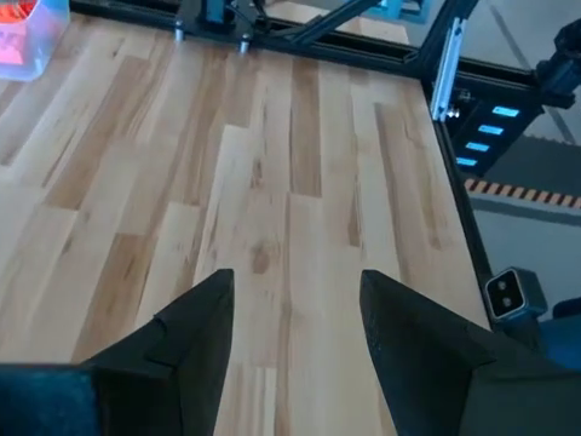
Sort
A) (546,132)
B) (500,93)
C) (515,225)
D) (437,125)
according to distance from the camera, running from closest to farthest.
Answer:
(437,125)
(500,93)
(515,225)
(546,132)

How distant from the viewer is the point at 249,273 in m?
0.40

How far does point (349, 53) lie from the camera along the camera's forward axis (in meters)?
0.66

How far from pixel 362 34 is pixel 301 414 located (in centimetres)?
66.6

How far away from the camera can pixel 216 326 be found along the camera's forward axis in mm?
80

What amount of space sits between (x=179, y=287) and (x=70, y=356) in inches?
4.29

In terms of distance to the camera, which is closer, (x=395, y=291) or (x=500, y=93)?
(x=395, y=291)

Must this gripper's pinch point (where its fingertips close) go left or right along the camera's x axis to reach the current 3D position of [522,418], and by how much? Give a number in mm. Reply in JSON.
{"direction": "right", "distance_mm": 26}

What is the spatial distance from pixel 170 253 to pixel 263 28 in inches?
16.99

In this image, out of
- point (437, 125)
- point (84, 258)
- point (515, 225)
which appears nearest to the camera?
point (84, 258)

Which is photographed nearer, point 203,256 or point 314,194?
point 203,256

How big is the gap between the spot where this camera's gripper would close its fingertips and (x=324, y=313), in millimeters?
297

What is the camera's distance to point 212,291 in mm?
88

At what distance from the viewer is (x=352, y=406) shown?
1.154 ft

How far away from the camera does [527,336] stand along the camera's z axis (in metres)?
0.40

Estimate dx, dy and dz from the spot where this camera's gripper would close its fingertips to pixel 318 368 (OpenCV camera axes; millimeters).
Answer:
(22, 120, 254)

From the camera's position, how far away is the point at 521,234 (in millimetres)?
1810

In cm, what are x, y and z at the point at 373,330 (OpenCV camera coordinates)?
(2.0, 2.7, 9.7)

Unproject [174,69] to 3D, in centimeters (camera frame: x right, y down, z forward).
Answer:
(-17.1, -21.9, 57.1)

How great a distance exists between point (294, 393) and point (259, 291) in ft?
0.33

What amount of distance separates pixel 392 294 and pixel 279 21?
0.67 meters

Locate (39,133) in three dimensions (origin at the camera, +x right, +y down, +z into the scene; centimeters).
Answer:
(-29.9, -10.0, 44.7)

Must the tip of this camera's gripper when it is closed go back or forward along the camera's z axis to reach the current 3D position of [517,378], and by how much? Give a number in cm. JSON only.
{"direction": "back", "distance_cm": 5.7}

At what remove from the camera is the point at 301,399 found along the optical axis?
1.132 ft

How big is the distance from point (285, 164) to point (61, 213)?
0.27 metres

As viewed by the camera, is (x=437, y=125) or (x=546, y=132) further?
(x=546, y=132)

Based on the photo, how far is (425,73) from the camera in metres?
0.68
